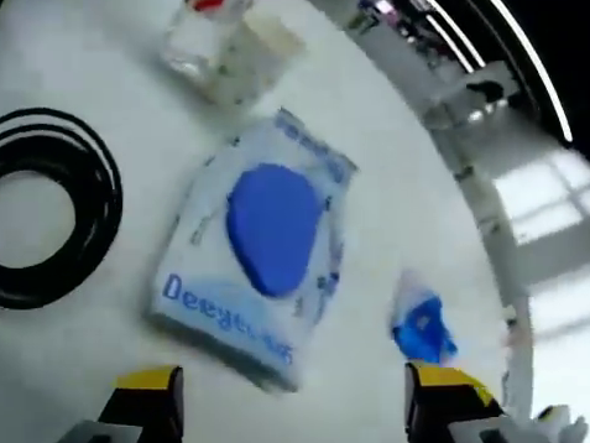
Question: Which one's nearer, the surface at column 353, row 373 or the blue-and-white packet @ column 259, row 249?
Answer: blue-and-white packet @ column 259, row 249

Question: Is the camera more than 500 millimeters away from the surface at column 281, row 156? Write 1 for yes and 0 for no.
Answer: 0

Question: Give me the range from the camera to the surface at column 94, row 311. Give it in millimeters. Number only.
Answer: 99

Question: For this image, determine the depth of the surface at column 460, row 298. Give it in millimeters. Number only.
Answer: 471

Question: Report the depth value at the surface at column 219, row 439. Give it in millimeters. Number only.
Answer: 108

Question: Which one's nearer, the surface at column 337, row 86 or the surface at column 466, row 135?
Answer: surface at column 337, row 86

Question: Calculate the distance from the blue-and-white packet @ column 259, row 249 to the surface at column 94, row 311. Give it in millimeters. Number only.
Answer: 107

